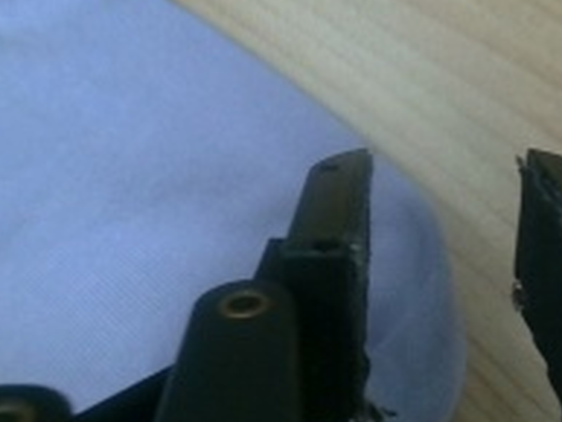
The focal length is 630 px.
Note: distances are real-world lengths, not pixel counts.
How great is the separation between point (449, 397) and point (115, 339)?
0.063 metres

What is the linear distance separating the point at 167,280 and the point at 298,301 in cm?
4.6

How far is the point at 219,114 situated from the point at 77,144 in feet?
0.092

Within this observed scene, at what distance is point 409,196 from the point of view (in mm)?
140

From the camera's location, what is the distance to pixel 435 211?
140 mm

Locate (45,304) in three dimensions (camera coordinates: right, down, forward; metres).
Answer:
(-0.040, 0.016, 0.119)

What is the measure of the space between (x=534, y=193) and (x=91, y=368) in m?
0.077

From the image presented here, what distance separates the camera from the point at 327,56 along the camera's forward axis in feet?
0.506

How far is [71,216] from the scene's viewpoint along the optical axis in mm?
126

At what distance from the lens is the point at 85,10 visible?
0.476ft

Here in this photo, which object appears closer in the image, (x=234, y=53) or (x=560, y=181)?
(x=560, y=181)

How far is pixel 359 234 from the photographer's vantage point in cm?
8.0

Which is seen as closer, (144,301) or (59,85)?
(144,301)

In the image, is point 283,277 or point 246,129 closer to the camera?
point 283,277

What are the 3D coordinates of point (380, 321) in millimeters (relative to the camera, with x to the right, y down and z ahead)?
(18, 19, 111)

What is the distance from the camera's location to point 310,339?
0.251 ft

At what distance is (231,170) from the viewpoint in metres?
0.126

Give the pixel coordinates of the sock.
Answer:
[56, 164]
